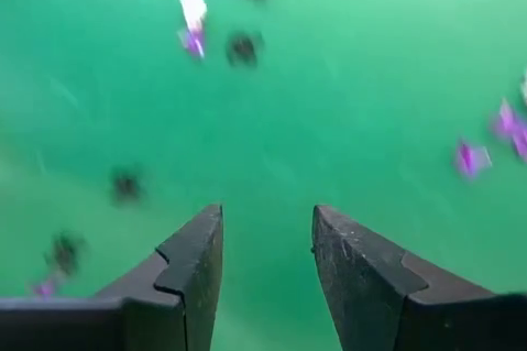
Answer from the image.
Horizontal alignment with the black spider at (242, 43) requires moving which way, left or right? left
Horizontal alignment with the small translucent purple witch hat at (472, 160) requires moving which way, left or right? right
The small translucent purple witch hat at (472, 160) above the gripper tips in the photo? yes
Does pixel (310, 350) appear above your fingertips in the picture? no
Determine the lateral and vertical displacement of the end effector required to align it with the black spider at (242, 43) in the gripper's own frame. left: 1.0 cm, up: 4.5 cm
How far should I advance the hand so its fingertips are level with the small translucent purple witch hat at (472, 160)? 12.7 cm
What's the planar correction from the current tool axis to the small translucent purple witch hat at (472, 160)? right: 14.3 cm, down: 2.5 cm
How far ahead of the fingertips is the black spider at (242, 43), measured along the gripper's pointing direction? 21.0 cm
